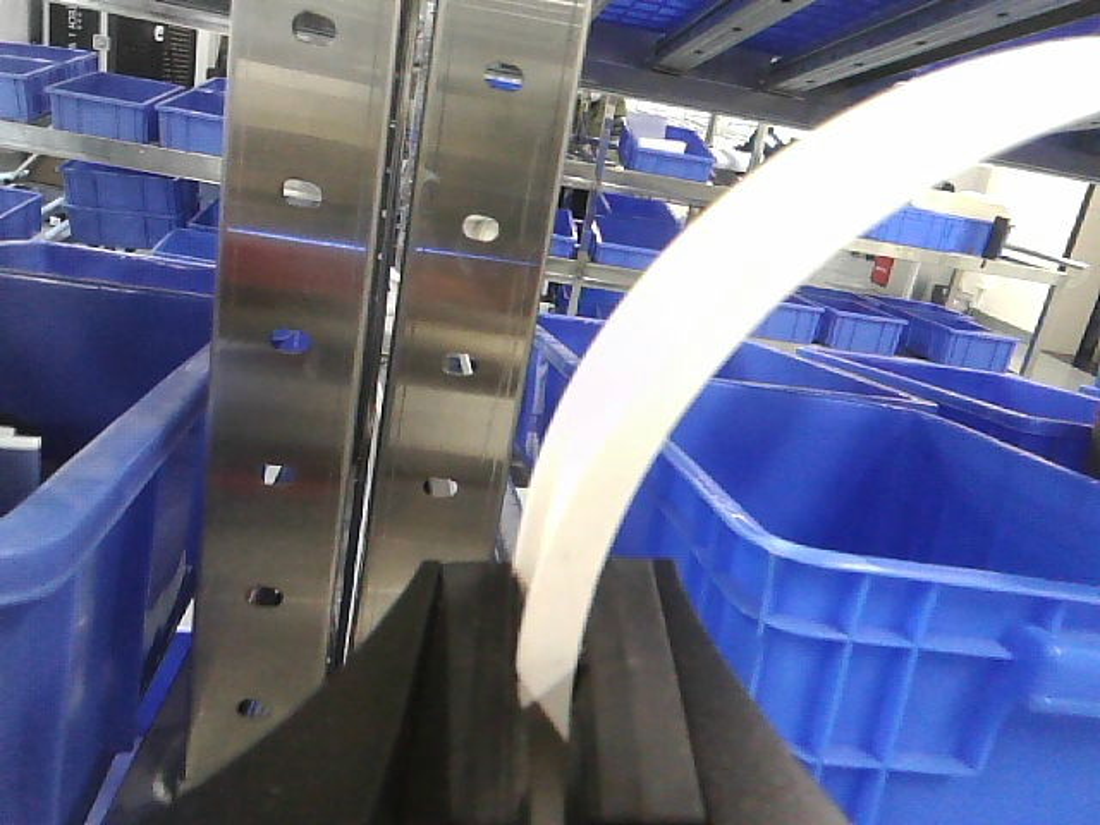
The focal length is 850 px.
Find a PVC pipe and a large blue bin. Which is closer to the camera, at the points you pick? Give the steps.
PVC pipe: pixel (690, 342), depth ≈ 9.1 cm
Large blue bin: pixel (894, 569), depth ≈ 30.9 cm
Depths: 9.1 < 30.9
Answer: PVC pipe
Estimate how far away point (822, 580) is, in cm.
31.2
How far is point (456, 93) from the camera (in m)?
0.26
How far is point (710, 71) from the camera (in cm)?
100.5
